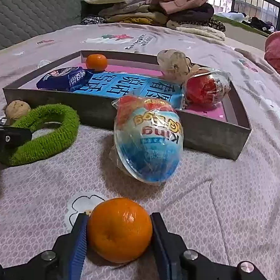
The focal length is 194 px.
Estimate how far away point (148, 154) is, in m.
0.118
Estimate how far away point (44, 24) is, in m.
0.800
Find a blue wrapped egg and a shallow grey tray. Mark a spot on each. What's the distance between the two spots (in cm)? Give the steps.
Blue wrapped egg: at (149, 144), depth ≈ 11.8 cm
Shallow grey tray: at (216, 134), depth ≈ 15.9 cm
Offset across the image ≈ 7.2 cm
Depth offset = 15.9 − 11.8 = 4.1 cm
Distance = √(offset across the image² + depth offset²) = √(7.2² + 4.1²) = 8.3 cm
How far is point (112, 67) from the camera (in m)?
0.340
